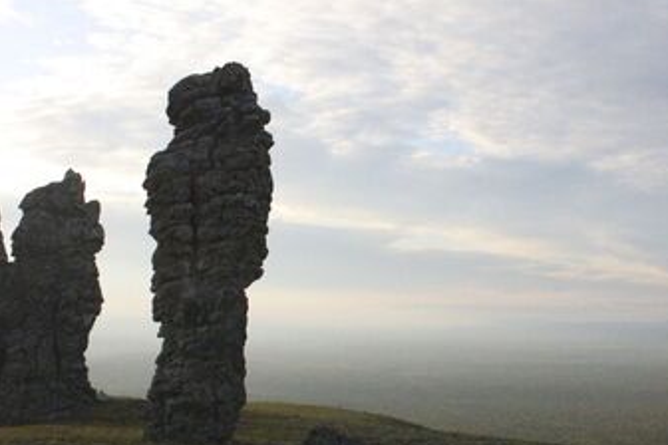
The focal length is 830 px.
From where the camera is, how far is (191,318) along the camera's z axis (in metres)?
80.2

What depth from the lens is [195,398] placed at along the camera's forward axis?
3036 inches

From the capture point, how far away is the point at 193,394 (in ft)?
254

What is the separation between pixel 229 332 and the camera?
261 feet

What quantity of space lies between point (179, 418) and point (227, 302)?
11.6 metres

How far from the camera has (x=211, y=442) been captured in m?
76.3

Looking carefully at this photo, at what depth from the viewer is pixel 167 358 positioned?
80.3 metres

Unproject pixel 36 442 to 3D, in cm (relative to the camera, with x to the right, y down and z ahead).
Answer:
(-2626, 1958, 7457)

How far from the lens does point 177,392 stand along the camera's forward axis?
77800 millimetres

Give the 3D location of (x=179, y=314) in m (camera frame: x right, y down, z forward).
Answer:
(-14.68, 8.96, 80.34)

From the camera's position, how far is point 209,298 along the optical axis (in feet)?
263

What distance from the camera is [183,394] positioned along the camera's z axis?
77425mm

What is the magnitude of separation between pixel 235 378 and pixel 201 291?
9033mm

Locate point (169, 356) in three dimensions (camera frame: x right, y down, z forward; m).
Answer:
(-15.65, 12.96, 80.19)
